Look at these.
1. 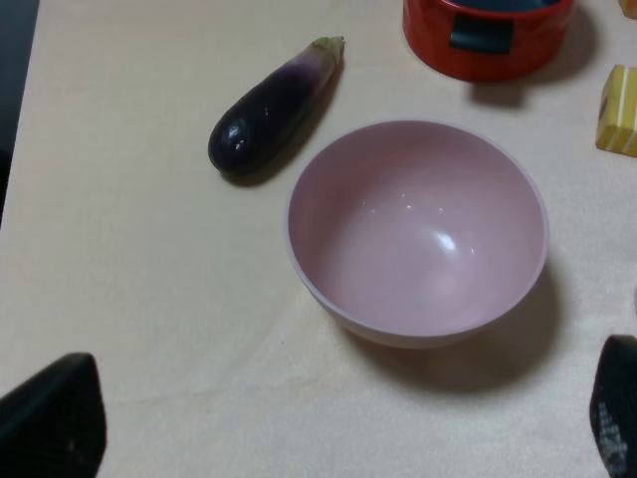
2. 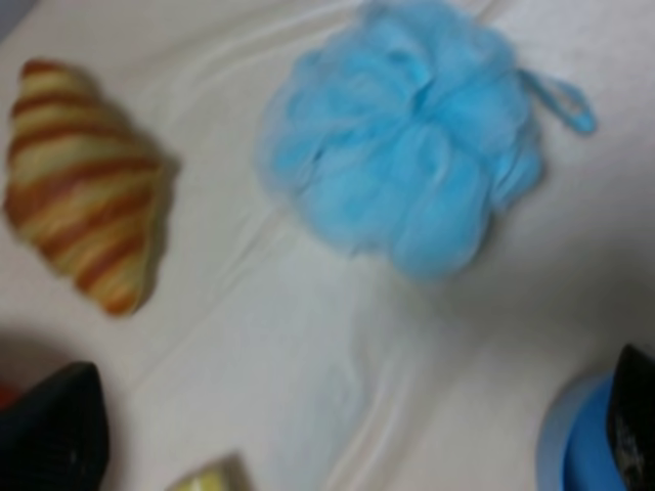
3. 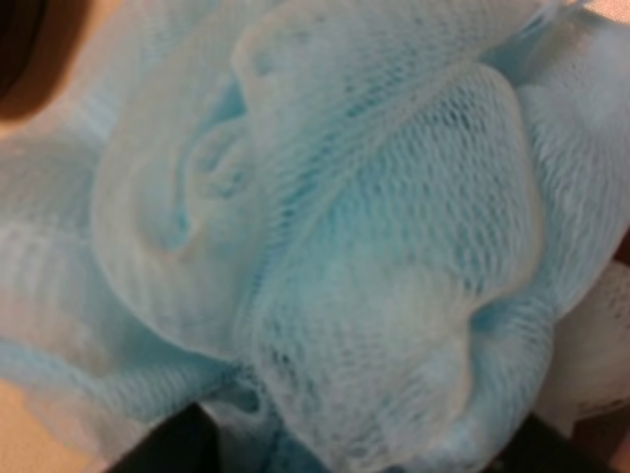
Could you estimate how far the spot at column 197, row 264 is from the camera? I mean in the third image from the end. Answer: 0.416 meters
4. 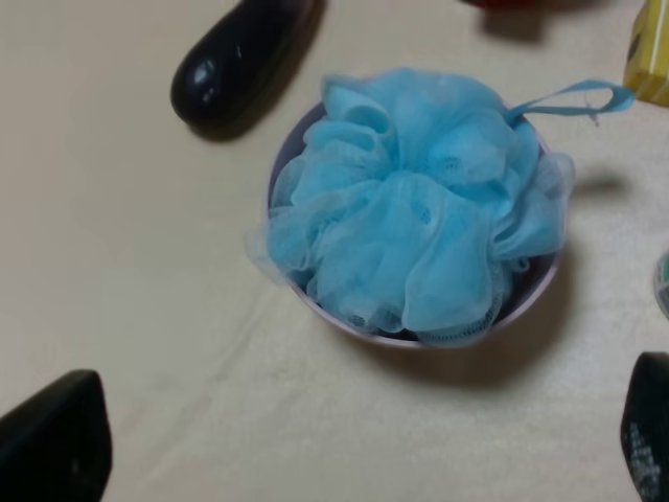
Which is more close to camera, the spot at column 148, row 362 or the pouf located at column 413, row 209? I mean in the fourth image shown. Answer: the pouf located at column 413, row 209
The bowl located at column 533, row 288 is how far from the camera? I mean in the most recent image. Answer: 0.297 meters
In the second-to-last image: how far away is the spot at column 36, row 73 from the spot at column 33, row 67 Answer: 0.002 meters
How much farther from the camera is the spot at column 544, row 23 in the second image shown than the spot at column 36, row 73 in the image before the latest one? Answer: 0.160 meters
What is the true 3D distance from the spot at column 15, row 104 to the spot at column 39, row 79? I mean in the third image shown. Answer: 0.014 meters
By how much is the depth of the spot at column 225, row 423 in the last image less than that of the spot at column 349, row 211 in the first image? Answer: 0.061 meters
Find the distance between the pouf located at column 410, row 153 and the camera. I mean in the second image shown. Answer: 0.286 meters
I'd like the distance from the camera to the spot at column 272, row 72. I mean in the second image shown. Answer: 0.393 meters
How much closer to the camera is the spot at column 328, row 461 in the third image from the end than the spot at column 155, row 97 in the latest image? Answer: 0.077 meters
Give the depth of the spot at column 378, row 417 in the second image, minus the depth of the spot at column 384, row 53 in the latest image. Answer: -0.087 meters
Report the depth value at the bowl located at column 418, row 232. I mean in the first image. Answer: 0.408 meters
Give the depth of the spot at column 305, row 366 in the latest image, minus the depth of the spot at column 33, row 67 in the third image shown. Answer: 0.125 meters
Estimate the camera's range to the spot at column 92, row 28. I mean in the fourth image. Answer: 0.437 meters
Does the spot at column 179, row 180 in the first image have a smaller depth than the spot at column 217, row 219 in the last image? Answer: no
